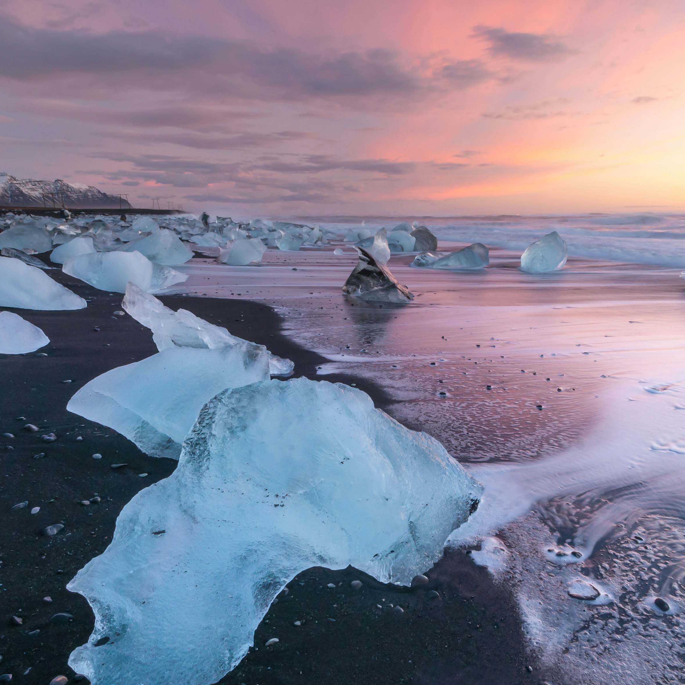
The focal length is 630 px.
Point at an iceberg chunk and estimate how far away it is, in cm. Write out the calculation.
Position in the image: (260, 529)
Endpoints: (70, 655), (417, 432)
Size in pixels = √((417 − 70)² + (655 − 432)²) = 412 px
Actual size ≈ 90.0 cm
Depth = focal length × actual size ÷ size in pixels = 630 × 90.0 ÷ 412 = 137.6 cm
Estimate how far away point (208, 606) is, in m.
1.253
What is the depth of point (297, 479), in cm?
138.8
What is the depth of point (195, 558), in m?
1.315
